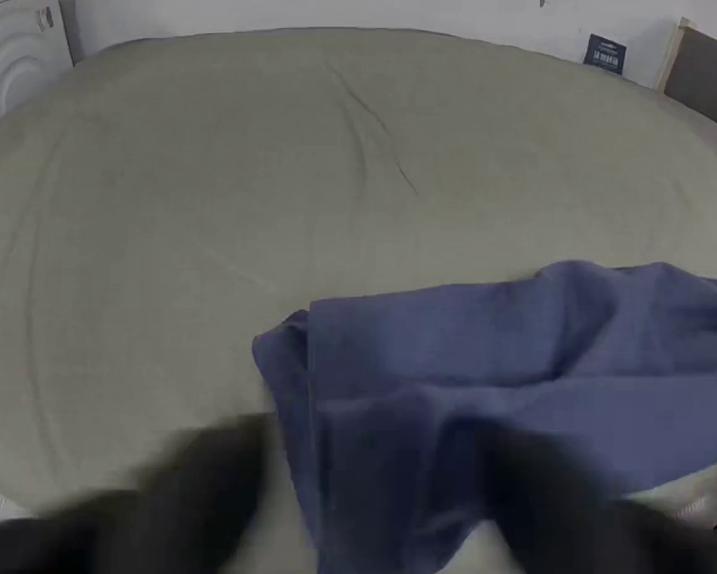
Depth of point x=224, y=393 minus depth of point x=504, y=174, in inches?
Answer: -5.5
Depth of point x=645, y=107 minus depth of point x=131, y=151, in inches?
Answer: 11.3
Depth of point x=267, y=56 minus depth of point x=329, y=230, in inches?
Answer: 12.2
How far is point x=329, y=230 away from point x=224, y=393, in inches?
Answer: 5.2
